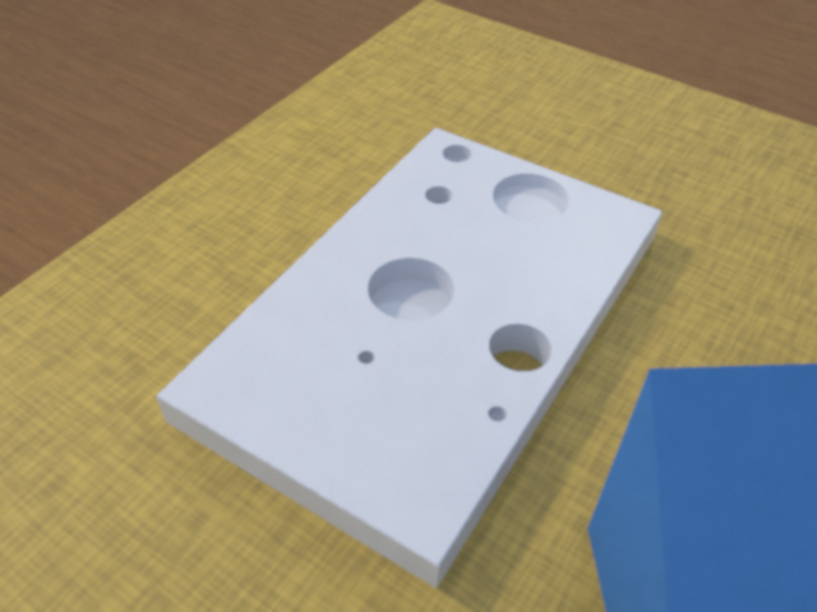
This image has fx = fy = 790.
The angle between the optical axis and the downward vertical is 42°.
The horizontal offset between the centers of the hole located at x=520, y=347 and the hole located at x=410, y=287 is 0.05 metres.
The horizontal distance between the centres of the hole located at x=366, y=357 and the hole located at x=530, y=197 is 0.11 metres.
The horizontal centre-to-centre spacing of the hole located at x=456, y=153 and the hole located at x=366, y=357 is 0.13 metres.
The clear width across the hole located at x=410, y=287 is 0.03 metres.
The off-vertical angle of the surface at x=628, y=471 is 0°.
